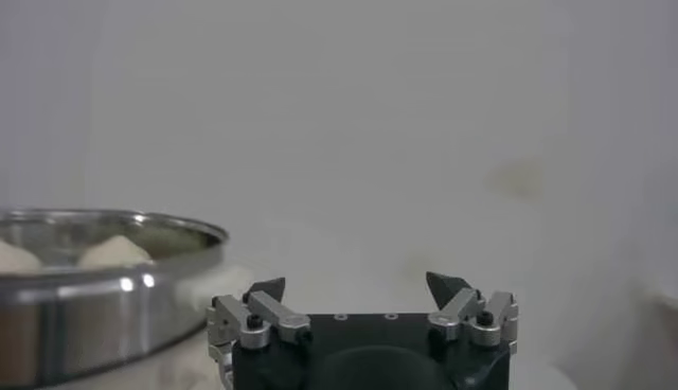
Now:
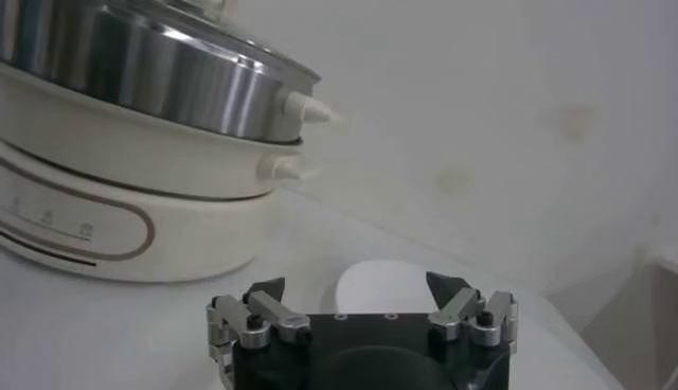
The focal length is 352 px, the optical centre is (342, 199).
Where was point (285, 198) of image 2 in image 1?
hidden
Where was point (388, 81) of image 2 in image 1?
[328, 186]
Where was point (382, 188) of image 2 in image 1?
[354, 293]
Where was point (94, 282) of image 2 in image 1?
out of view
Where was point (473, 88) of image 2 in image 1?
[413, 172]
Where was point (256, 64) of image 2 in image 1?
[122, 281]
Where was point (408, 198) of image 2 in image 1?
[384, 298]
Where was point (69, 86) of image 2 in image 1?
out of view
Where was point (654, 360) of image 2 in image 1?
out of view
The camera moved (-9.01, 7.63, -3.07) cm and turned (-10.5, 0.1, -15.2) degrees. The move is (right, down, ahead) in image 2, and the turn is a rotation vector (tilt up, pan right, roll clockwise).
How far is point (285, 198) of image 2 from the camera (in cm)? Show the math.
Match in image 1: hidden, so can't triangulate
Depth by eye ≈ 68.1 cm
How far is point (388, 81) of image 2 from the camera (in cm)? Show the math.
Match in image 1: (328, 186)
Lens distortion: small
Corrected for the turn = (328, 186) rotated by (10.5, -0.1, 15.2) degrees = (340, 118)
Disparity in x = 340 - 388 = -48 px
Pixels from centre = 340 - 342 = -2 px
Depth = (focal length · move right - pixels from centre · move ahead) / disparity = (352 · (-9.01) - (-2) · (-3.07)) / (-48) = (-3171.52 - 6.14) / (-48) = -3177.66 / (-48) = 66.2 cm
